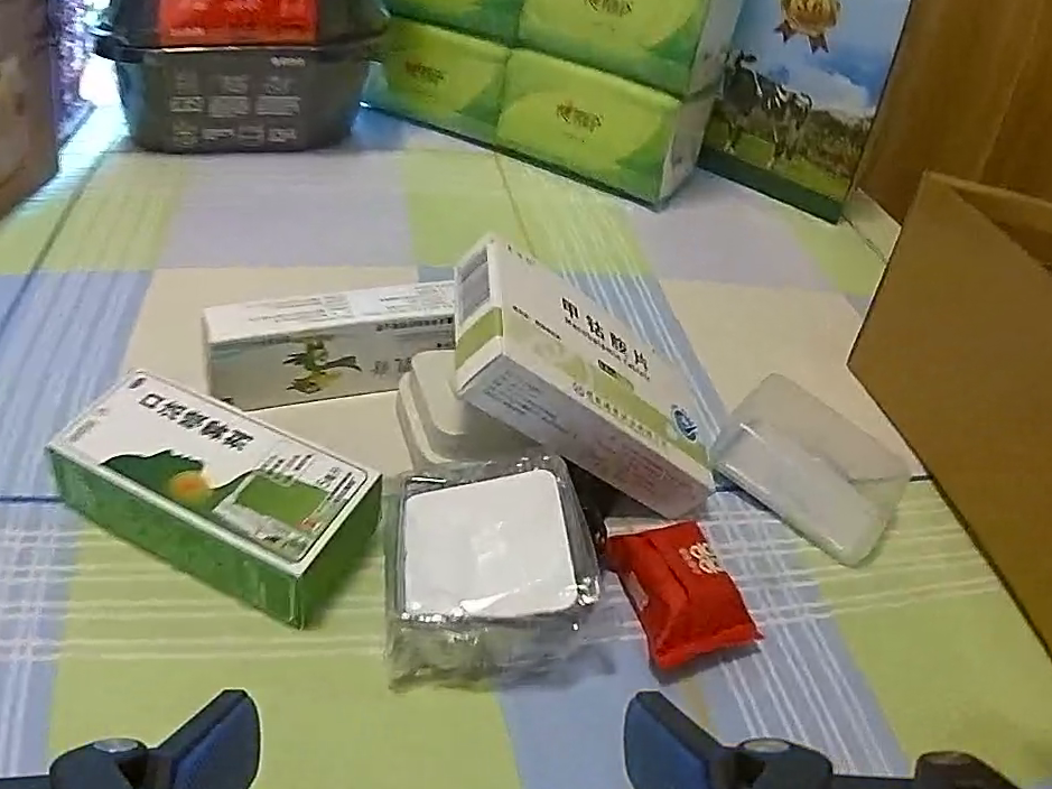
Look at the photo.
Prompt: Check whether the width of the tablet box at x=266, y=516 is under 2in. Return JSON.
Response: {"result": false}

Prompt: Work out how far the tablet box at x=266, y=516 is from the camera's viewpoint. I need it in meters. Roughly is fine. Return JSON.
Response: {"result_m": 0.28}

